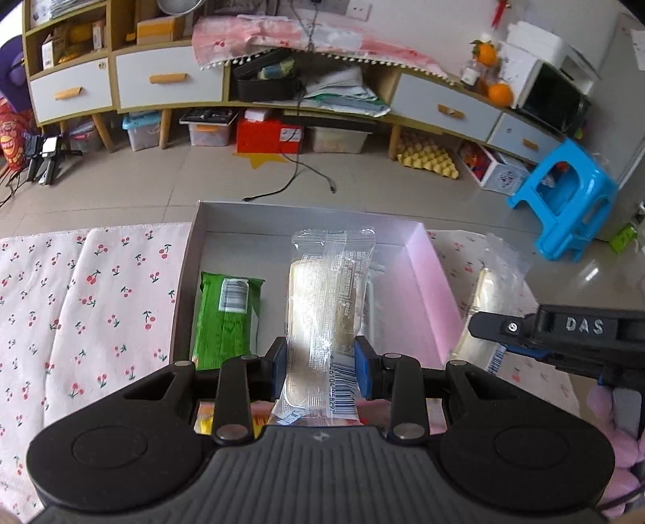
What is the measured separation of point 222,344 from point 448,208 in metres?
1.020

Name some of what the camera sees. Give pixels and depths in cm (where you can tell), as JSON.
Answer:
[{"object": "pink cherry-print cloth", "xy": [105, 306], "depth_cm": 23.4}, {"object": "shallow pink-walled cardboard box", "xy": [437, 278], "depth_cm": 29.7}, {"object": "green foil snack packet", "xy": [226, 319], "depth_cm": 20.9}, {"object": "blue plastic stool", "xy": [564, 206]}]

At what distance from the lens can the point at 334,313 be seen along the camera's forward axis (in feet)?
0.482

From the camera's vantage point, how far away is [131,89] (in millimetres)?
672

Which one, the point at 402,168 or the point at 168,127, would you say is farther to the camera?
the point at 402,168

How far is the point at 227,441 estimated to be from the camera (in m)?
0.056

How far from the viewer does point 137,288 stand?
0.253 meters

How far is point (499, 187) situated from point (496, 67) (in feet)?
1.836

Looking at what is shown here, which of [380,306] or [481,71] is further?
[481,71]

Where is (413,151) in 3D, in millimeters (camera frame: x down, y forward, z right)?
(-508, 1136, 388)

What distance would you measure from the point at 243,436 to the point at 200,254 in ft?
0.822

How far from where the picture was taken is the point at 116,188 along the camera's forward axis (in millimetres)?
771

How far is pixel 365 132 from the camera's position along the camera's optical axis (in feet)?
3.308

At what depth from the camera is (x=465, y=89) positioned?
84.8cm

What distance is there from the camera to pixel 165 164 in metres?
0.869

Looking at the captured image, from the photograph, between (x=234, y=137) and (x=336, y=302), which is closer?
(x=336, y=302)

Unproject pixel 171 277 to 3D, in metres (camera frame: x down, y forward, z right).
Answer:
(0.003, 0.270, -0.146)

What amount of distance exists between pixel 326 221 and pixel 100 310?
0.828 feet
